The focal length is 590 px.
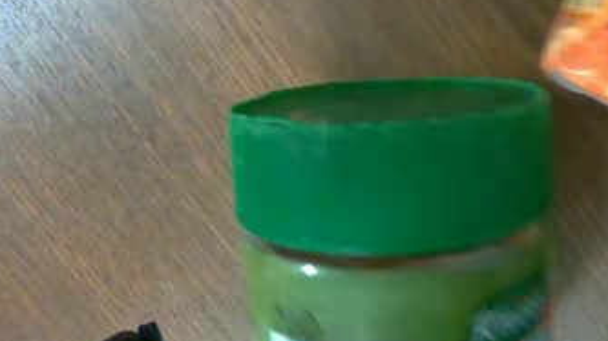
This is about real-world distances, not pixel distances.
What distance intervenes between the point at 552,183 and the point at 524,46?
3.5 cm

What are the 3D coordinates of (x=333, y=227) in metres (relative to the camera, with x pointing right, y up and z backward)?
(0.005, -0.009, -0.100)

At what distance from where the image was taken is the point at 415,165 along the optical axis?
0.312 ft

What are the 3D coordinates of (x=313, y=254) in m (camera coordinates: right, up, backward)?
(0.002, -0.014, -0.103)

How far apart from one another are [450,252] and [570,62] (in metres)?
0.051

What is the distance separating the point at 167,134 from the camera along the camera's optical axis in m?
0.190

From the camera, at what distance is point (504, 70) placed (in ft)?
0.474

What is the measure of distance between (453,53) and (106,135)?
113 mm

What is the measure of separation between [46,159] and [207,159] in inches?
2.37

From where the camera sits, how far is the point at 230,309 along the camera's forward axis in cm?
19.8

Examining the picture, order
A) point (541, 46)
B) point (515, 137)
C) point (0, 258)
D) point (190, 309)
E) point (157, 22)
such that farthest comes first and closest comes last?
point (0, 258), point (190, 309), point (157, 22), point (541, 46), point (515, 137)

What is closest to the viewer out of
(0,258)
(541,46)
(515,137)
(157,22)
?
(515,137)

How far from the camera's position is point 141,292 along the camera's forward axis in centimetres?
21.1

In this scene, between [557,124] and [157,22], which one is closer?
[557,124]

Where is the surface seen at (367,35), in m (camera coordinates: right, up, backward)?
(0.018, 0.036, -0.156)

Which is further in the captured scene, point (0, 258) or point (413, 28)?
point (0, 258)

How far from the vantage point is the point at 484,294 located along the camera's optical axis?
0.101 meters

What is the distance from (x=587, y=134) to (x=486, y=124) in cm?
6.0

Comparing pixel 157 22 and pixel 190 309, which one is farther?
pixel 190 309

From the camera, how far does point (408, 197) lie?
96mm

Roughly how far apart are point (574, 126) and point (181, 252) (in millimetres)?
127

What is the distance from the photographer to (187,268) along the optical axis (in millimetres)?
201

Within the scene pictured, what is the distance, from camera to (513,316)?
0.343ft
